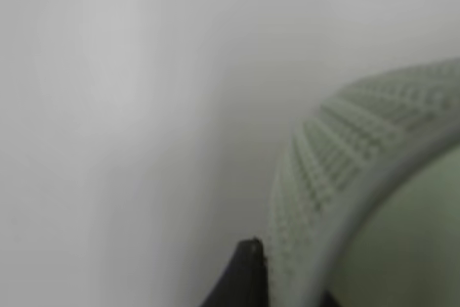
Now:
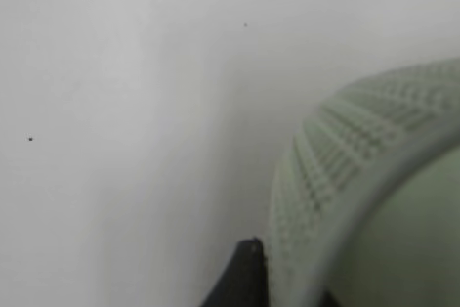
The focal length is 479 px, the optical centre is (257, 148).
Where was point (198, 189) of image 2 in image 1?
out of view
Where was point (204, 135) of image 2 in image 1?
[111, 282]
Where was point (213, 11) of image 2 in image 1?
[116, 185]
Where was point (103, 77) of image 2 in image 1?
[21, 241]
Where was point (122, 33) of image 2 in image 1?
[38, 206]
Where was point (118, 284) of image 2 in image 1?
out of view
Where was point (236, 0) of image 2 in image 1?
[136, 176]
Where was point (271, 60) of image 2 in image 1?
[167, 220]
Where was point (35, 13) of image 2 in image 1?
out of view
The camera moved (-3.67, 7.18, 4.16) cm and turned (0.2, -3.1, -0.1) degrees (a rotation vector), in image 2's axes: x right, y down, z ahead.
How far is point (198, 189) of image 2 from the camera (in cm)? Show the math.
Same point in image 1: out of view, so can't triangulate
Depth by eye ~ 20.3 cm
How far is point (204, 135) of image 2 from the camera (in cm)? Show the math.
Same point in image 1: (111, 282)
Lens distortion: small
Without the rotation = (111, 282) rotated by (-0.2, 3.1, 0.1) degrees = (139, 282)
Parallax in y = 282 - 135 = 147 px
Pixels from centre = 282 - 148 = 134 px
Depth = (focal length * move down - pixels from centre * move ahead) / parallax = (479 * 7.18 - 134 * 4.16) / 147 = (3439.22 - 557.44) / 147 = 2881.78 / 147 = 19.6 cm
